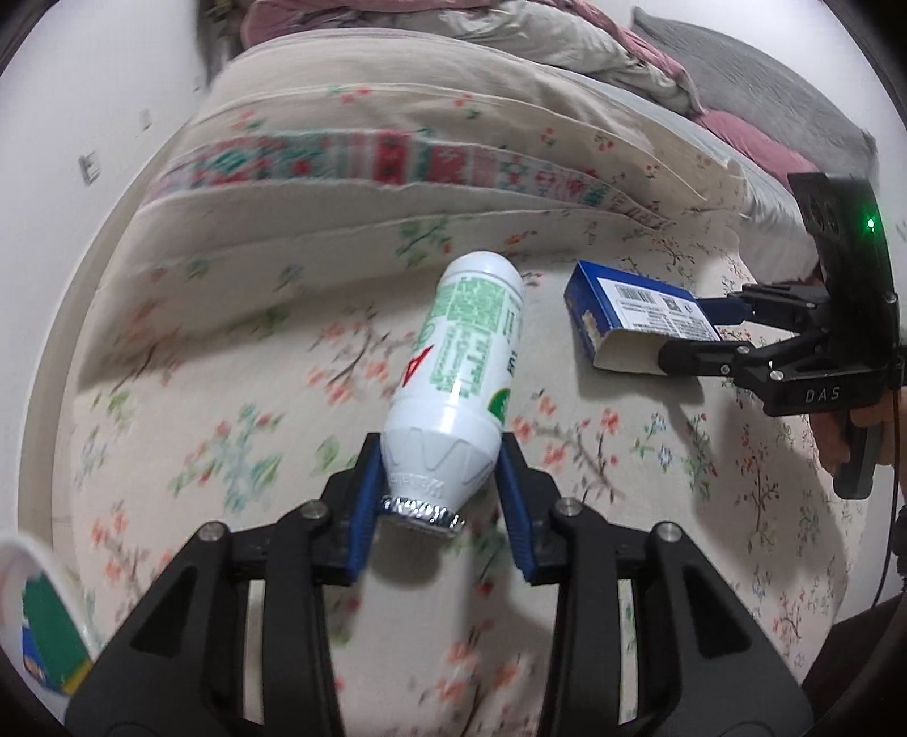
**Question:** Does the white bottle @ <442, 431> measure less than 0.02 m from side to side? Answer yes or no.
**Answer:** no

